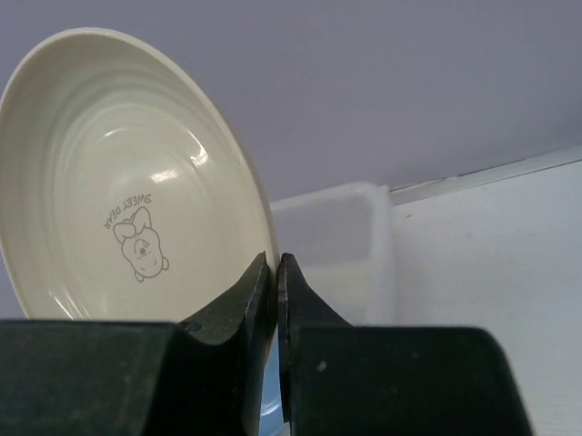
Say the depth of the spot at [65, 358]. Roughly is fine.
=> 0.03 m
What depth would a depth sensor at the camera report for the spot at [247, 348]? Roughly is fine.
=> 0.07 m
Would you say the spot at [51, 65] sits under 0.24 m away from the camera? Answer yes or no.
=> yes
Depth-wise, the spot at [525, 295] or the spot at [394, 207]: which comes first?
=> the spot at [525, 295]
